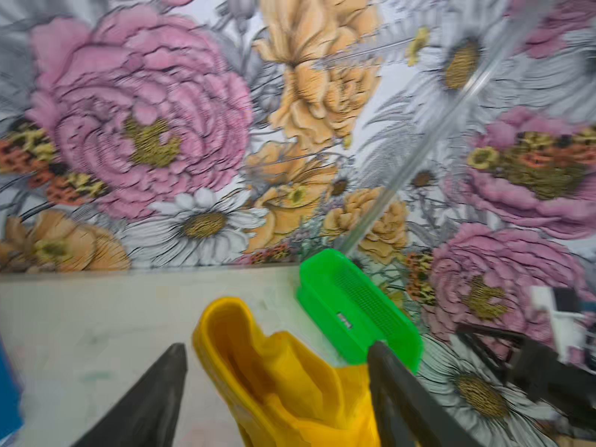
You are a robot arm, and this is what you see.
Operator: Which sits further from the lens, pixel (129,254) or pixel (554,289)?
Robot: pixel (129,254)
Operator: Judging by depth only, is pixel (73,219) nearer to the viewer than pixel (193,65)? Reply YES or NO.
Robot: NO
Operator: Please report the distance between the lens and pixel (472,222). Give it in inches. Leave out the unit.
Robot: 28.0
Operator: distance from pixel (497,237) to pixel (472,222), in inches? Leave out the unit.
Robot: 2.4
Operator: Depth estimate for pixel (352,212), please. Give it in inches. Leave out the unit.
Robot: 34.6
